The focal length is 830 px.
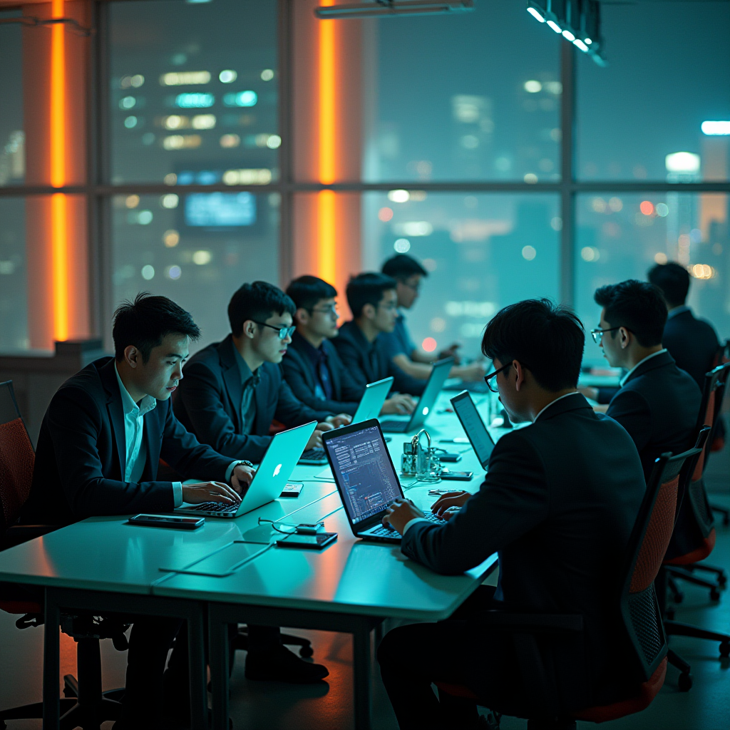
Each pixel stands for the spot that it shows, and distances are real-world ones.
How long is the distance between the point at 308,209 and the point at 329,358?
92.0 inches

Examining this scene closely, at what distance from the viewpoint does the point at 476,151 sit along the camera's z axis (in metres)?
6.54

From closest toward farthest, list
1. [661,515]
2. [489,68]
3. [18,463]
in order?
1. [661,515]
2. [18,463]
3. [489,68]

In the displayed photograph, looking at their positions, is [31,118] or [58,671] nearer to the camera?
[58,671]

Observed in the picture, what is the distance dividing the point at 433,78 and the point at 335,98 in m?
0.80

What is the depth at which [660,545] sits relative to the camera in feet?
6.67

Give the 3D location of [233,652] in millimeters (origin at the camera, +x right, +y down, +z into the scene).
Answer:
(-457, 999, 2875)

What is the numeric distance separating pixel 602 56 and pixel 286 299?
3.27m

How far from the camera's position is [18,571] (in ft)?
6.54

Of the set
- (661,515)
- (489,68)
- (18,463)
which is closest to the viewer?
(661,515)

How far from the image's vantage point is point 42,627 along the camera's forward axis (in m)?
3.62

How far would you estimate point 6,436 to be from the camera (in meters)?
2.78

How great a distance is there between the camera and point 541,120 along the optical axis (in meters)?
6.41

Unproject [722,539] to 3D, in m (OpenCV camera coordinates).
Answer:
(2.14, 1.04, 4.96)

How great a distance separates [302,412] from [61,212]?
4268mm

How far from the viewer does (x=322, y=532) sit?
2295 mm

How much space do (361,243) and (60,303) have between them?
9.13ft

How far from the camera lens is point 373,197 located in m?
6.80

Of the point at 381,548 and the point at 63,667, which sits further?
the point at 63,667

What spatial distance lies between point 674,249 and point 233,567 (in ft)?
17.7

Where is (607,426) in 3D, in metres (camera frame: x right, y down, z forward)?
(0.59, 0.15, 2.00)

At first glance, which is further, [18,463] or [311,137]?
[311,137]

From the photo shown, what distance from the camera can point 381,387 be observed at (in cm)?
358
